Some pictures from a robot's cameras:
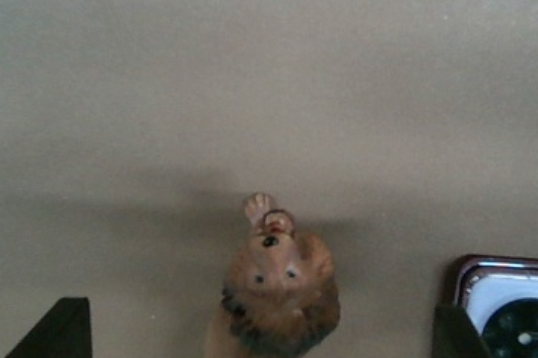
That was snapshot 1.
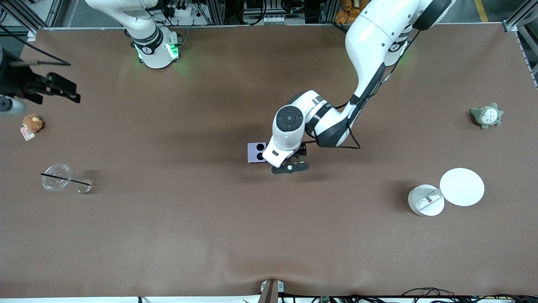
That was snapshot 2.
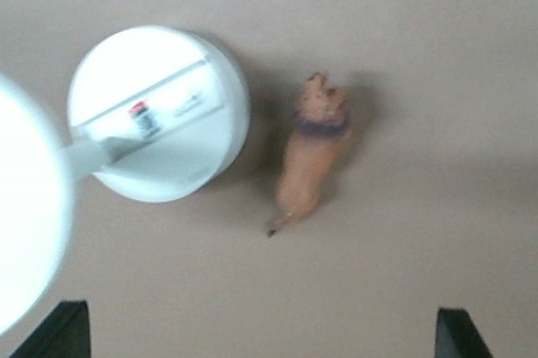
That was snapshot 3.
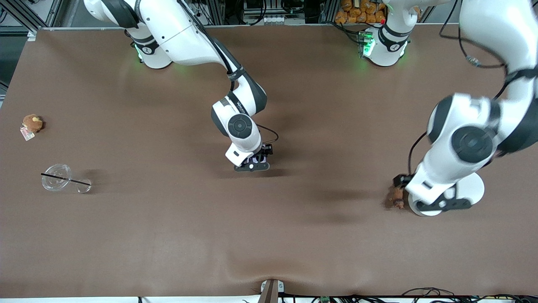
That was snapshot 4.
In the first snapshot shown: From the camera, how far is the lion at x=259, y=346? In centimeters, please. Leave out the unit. 16.3
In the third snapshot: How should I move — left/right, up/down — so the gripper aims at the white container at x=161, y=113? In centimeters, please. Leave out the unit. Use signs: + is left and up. (8.4, 4.6)
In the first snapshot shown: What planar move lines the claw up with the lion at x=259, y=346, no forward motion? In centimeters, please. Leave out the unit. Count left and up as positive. (0.1, -0.1)
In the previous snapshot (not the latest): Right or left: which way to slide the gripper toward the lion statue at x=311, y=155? right
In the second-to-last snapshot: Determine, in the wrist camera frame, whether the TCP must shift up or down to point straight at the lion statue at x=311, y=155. up
